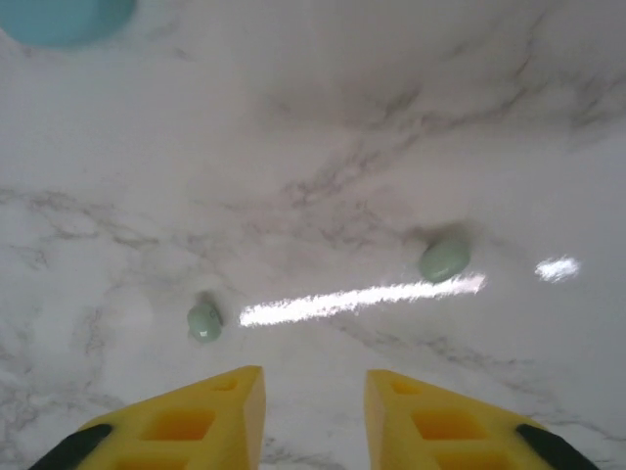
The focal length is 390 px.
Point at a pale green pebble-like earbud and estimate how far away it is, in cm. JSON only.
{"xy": [444, 258], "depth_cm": 15.7}
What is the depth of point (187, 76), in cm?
17.2
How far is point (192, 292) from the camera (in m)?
0.213
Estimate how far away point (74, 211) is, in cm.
21.7
